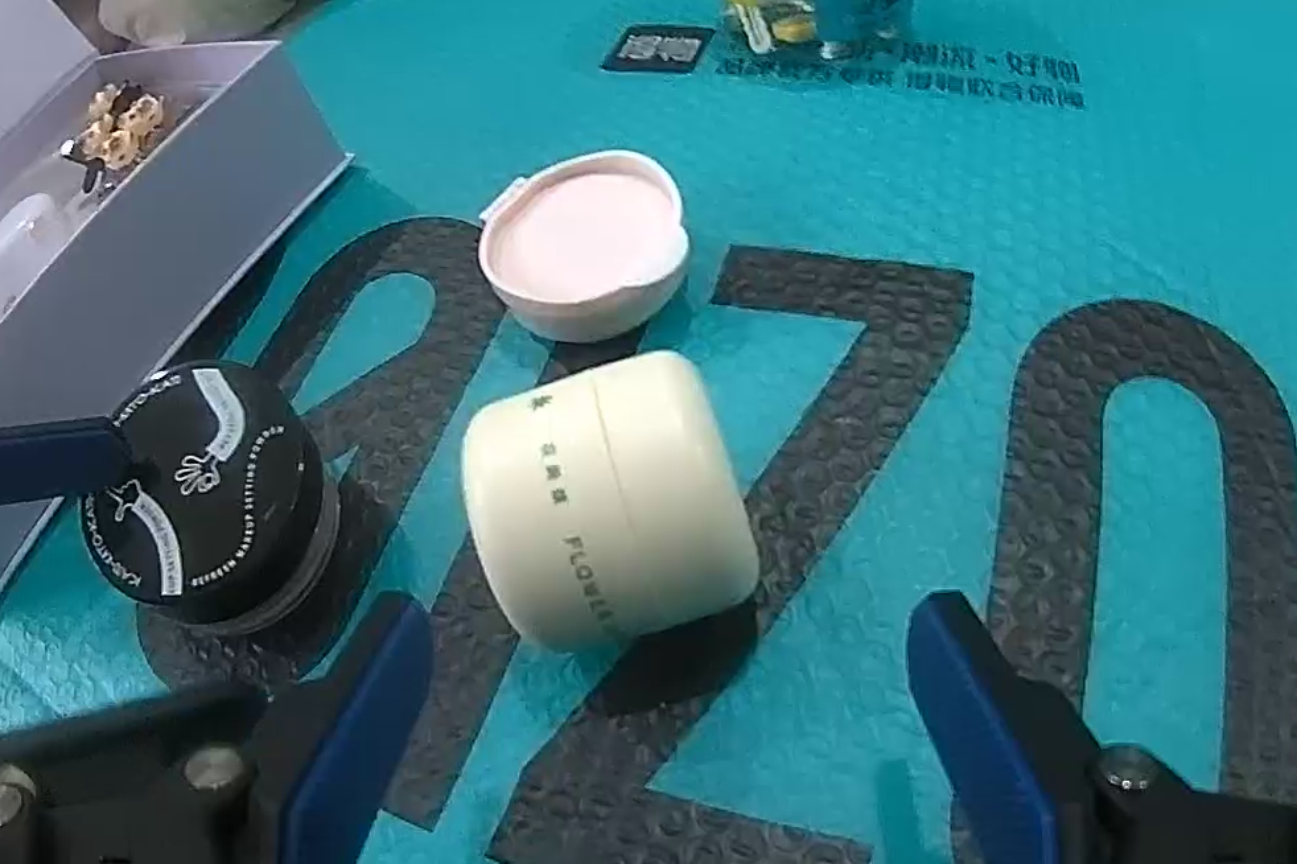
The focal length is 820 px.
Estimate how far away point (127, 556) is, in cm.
16.1
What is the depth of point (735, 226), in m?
0.238
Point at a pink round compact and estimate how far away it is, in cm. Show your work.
Pixel: (583, 243)
Opposite edges: (493, 286), (682, 211)
Apparent span = sqrt((682 - 493)^2 + (286 - 211)^2) = 203 px
Actual span: about 5.5 cm
Distance = focal length * actual span / apparent span = 820 * 5.5 / 203 = 22.2 cm
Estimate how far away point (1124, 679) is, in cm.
14.2
